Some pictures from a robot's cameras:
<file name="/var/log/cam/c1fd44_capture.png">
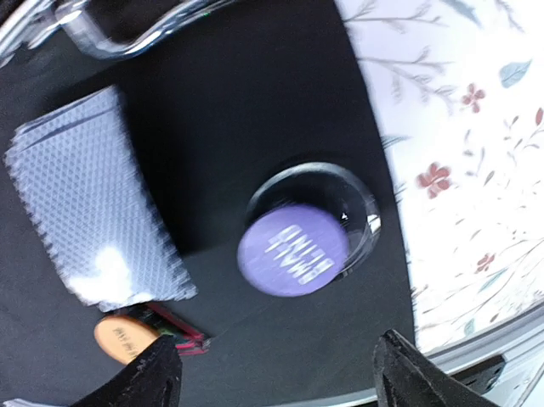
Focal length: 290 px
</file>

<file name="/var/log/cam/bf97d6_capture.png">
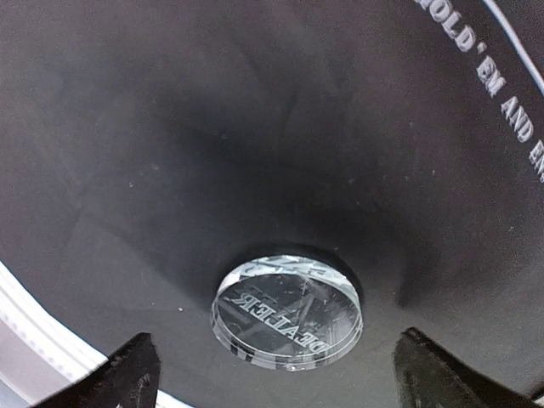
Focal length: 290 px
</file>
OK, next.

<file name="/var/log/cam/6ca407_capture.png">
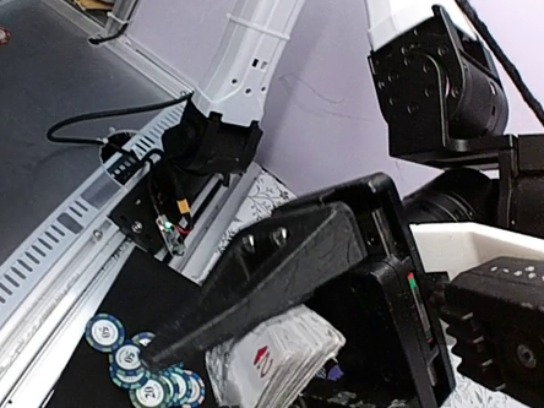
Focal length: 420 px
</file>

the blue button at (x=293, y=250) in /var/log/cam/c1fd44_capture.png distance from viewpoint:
124 millimeters
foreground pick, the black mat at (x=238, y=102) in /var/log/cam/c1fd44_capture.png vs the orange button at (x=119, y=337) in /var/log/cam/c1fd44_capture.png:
the black mat
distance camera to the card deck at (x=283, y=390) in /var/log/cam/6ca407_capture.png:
85 millimeters
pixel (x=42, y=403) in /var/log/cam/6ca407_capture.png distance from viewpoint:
297 millimeters
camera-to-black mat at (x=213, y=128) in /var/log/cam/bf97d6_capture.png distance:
83 millimeters
